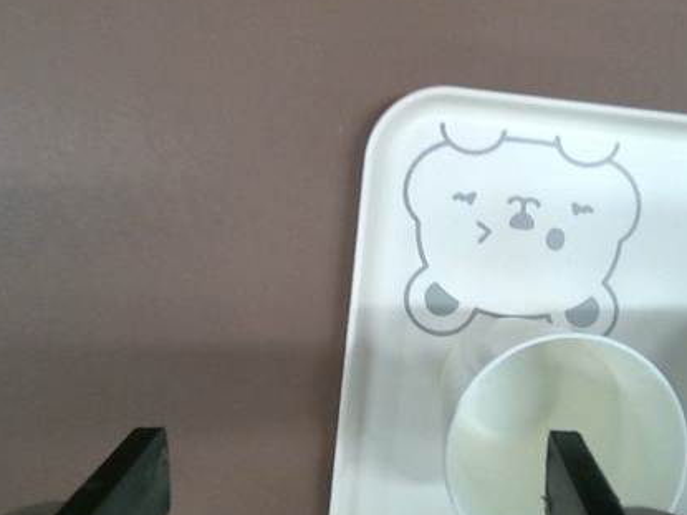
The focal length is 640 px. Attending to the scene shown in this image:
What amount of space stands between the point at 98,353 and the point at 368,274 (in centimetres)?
11.9

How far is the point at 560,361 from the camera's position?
27.3 cm

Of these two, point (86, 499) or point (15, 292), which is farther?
point (15, 292)

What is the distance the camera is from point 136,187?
0.904 feet

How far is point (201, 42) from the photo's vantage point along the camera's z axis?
27.0cm

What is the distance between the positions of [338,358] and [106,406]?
100 millimetres

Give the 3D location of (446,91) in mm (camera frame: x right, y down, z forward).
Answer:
(42, -67, 255)

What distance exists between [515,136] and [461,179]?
0.03 m

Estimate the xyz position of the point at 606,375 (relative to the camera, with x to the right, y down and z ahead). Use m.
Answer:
(0.110, 0.049, 0.262)

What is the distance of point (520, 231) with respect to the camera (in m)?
0.27

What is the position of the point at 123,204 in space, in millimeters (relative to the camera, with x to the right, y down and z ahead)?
(-92, -23, 276)

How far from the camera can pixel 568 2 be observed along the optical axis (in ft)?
0.87

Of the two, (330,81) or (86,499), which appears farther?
(330,81)

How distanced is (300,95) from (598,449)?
0.623 feet

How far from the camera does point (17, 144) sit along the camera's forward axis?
27.5cm

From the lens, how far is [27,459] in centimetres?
28.6

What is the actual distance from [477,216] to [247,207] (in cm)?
9.8

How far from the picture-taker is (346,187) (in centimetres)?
27.3

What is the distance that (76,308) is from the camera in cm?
28.0

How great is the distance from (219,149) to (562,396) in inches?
7.12

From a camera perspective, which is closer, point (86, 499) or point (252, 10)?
point (86, 499)
